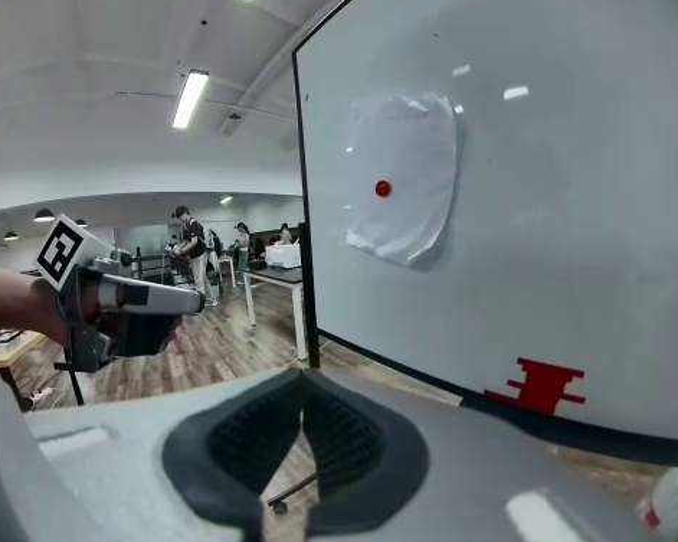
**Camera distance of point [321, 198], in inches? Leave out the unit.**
22

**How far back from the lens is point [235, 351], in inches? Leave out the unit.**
82

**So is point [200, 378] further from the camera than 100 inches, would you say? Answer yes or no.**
no

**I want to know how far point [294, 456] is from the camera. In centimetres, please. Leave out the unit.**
102

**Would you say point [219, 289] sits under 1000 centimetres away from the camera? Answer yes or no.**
yes

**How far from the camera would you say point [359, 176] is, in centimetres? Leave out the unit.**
45

